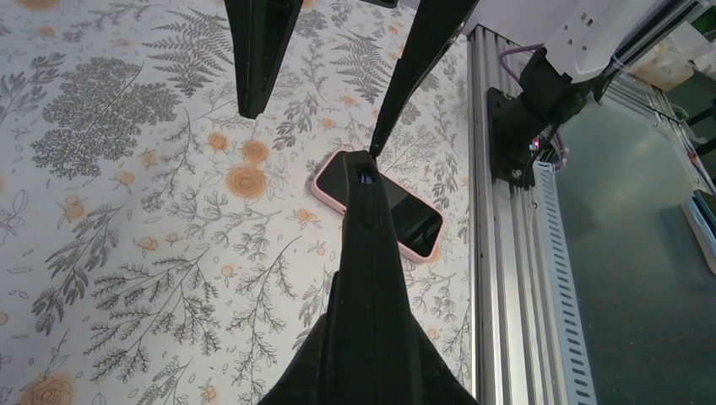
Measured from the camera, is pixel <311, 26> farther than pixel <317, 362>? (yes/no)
Yes
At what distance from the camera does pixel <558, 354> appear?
Around 398mm
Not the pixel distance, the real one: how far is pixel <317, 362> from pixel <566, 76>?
Around 491mm
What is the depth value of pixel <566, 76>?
Around 444mm
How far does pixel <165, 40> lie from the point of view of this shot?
Around 425mm
